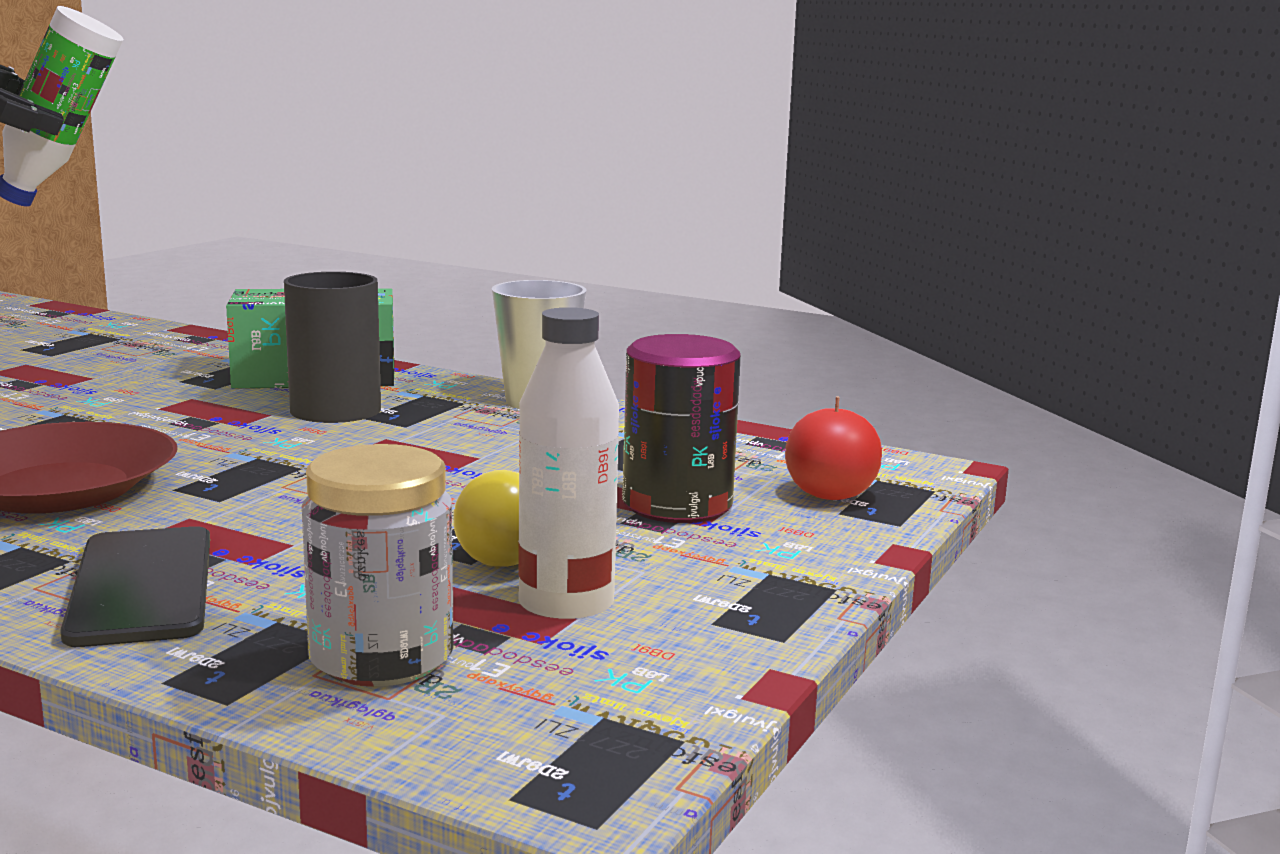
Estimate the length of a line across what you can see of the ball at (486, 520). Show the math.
Physical size: about 5.2 cm
Edge pixels: (486, 473), (486, 564)
Apparent size = 564 - 473 = 91 px
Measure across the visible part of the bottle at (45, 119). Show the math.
Physical size: about 16.5 cm
Edge pixels: (9, 201), (92, 18)
Apparent size = sqrt((92 - 9)^2 + (201 - 18)^2) = 201 px
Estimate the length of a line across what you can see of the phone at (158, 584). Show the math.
Physical size: about 6.9 cm
Edge pixels: (72, 590), (206, 582)
Apparent size = sqrt((206 - 72)^2 + (590 - 582)^2) = 134 px
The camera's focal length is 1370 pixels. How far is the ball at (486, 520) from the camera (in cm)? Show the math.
Distance from the camera = focal length * physical size / apparent size = 1370 * 5.2 / 91 = 78.3 cm
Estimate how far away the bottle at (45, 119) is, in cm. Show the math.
Distance from the camera = focal length * physical size / apparent size = 1370 * 16.5 / 201 = 112.5 cm
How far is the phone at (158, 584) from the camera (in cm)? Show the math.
Distance from the camera = focal length * physical size / apparent size = 1370 * 6.9 / 134 = 70.5 cm
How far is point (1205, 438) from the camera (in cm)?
361.4
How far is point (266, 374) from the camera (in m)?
1.16
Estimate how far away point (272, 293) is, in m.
1.18
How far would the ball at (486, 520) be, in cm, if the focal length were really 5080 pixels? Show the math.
Distance from the camera = focal length * physical size / apparent size = 5080 * 5.2 / 91 = 290.3 cm
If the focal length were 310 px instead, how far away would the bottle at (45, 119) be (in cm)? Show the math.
Distance from the camera = focal length * physical size / apparent size = 310 * 16.5 / 201 = 25.4 cm
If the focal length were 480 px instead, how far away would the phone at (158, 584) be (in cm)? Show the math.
Distance from the camera = focal length * physical size / apparent size = 480 * 6.9 / 134 = 24.7 cm
